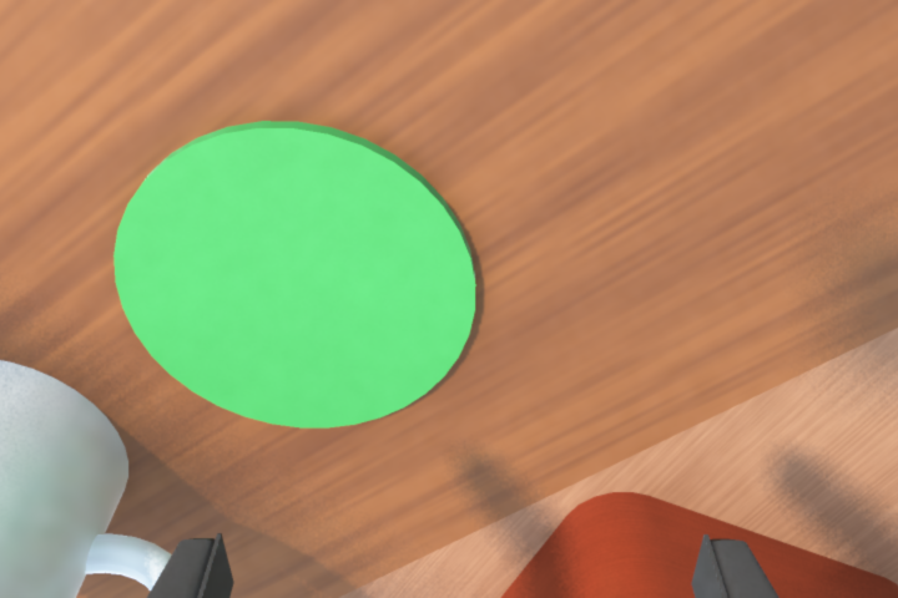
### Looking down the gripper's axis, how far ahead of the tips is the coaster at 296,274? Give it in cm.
7.5 centimeters

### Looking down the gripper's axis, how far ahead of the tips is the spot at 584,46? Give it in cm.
7.9 centimeters

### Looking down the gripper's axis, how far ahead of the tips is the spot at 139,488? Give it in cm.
7.9 centimeters

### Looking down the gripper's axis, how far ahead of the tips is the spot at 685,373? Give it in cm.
7.9 centimeters

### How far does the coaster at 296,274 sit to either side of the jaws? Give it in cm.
4.0 centimeters left

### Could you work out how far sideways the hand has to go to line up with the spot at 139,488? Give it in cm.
9.6 centimeters left

